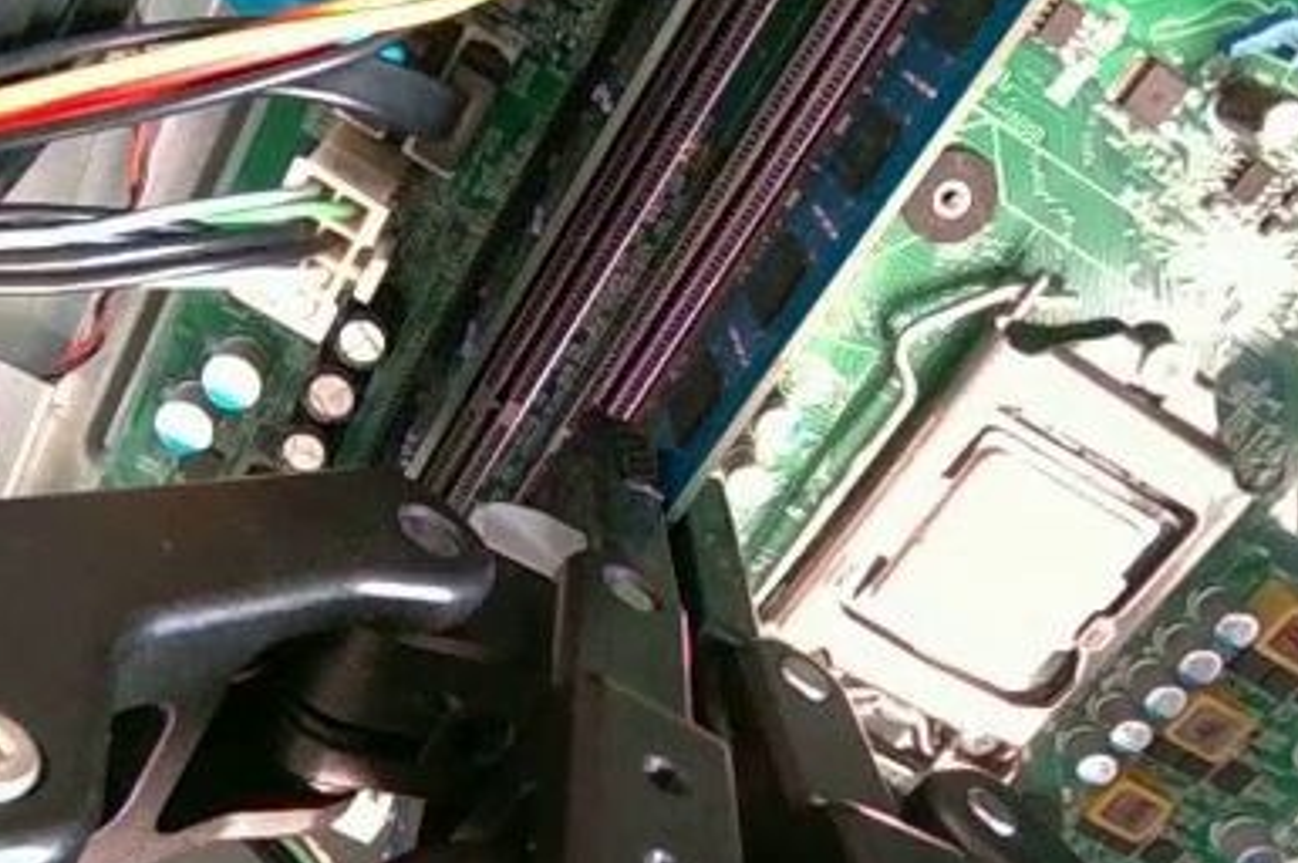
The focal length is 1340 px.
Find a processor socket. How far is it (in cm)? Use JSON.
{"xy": [996, 557], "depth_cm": 18.9}
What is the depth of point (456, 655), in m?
0.113
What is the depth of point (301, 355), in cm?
17.9
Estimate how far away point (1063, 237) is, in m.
0.171
